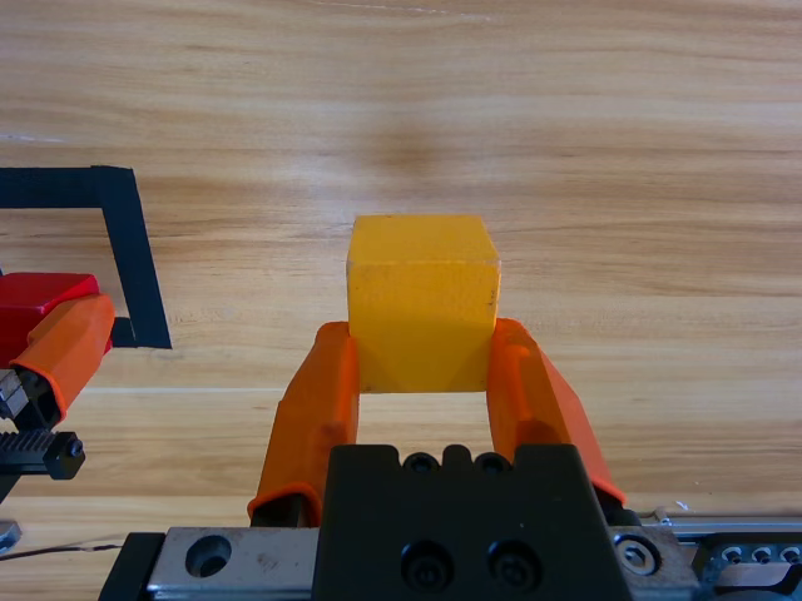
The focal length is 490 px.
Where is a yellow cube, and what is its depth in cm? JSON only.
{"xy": [421, 269], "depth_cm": 12.5}
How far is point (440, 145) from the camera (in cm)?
23.3
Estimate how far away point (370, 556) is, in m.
0.07
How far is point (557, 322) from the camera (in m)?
0.28
